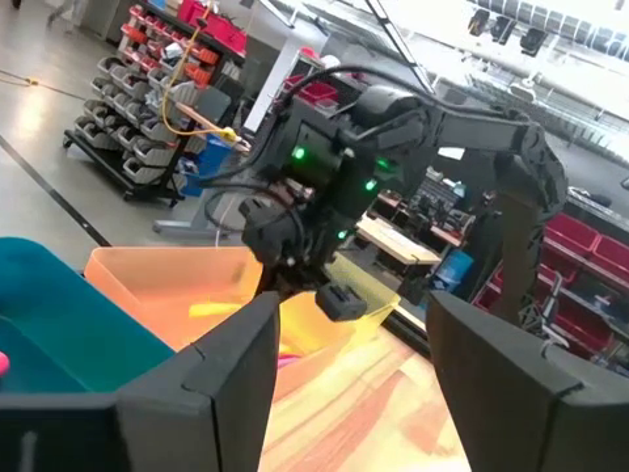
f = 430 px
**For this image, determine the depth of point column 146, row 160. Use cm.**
around 297.1 cm

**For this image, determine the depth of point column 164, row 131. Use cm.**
around 296.9 cm

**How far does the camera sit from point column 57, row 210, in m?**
around 2.406 m

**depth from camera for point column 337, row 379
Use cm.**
around 51.8 cm

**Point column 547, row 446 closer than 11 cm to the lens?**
yep

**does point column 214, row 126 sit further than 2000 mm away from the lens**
yep

